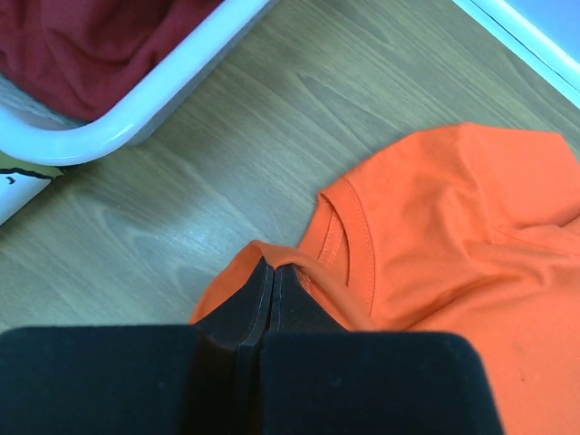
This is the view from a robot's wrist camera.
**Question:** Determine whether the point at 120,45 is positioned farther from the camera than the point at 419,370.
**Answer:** yes

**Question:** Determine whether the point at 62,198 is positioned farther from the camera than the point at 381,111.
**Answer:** no

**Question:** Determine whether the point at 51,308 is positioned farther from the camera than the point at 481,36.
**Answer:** no

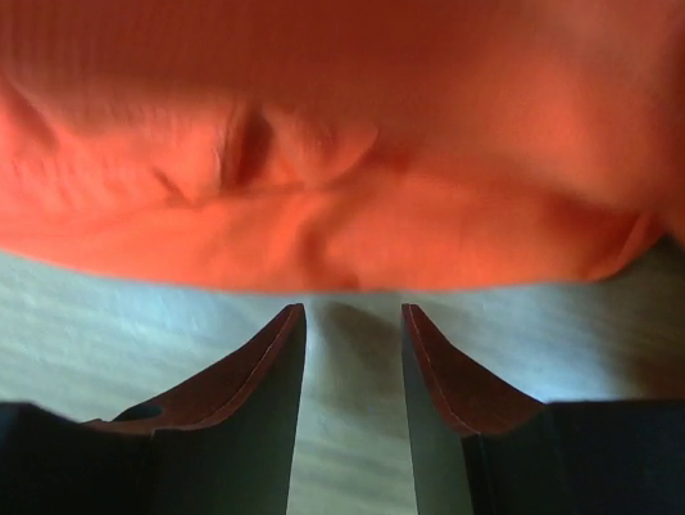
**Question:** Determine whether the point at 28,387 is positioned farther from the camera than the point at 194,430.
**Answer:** yes

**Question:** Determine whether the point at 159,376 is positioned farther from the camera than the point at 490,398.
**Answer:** yes

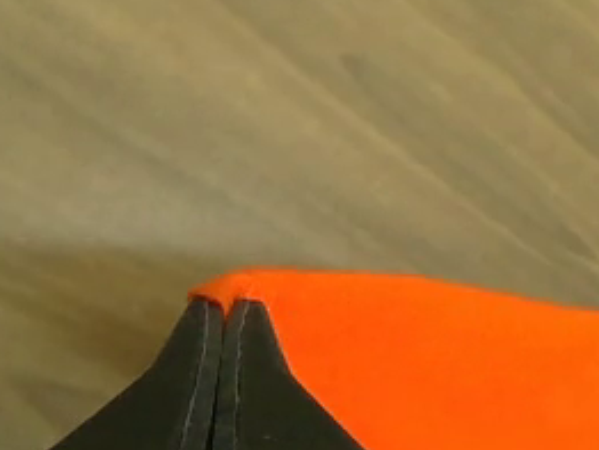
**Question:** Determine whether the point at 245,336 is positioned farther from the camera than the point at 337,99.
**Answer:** no

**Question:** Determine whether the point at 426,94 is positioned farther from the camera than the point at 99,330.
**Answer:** yes

